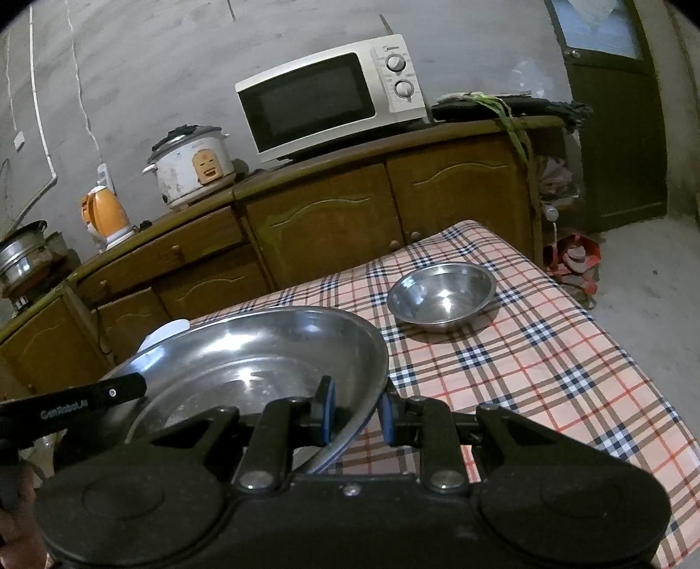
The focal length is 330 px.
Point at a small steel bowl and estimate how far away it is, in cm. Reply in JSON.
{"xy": [438, 297], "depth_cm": 53.1}
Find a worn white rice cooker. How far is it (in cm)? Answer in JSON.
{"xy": [190, 159], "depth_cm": 85.8}
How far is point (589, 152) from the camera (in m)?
1.154
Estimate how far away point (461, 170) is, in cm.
74.1
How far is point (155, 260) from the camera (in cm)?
84.2
